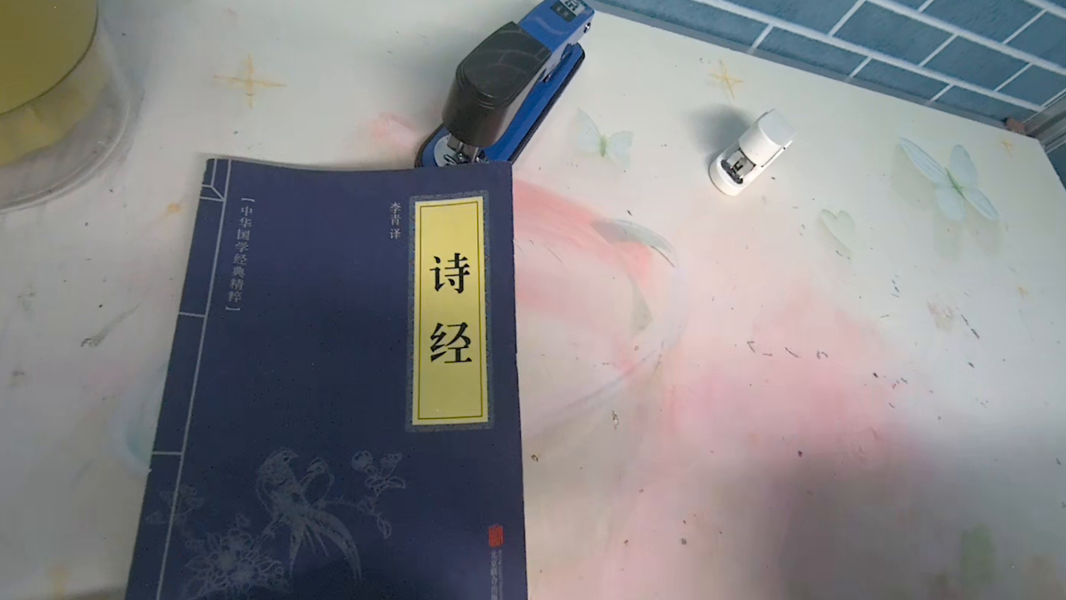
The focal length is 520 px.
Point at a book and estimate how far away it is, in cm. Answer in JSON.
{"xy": [331, 513], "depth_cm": 18.6}
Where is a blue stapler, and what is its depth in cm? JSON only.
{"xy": [515, 71], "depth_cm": 23.1}
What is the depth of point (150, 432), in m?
0.18
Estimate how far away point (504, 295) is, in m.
0.21
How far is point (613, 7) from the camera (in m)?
0.40
